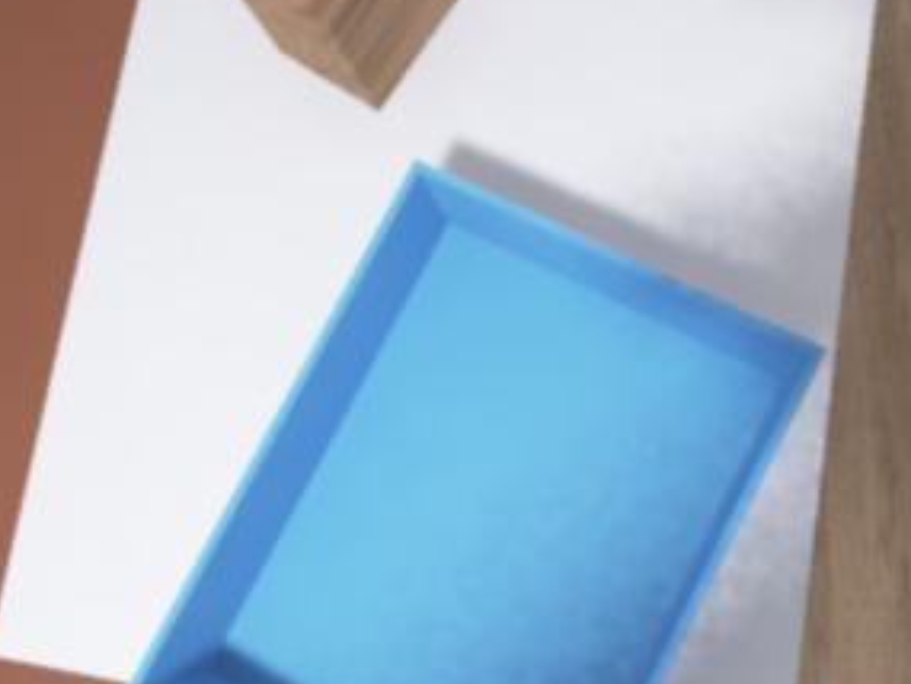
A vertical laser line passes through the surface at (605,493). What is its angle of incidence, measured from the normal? 0°
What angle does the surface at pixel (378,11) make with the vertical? 0°
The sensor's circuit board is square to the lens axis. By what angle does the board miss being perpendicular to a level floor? 73°
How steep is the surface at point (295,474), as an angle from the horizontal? 89°
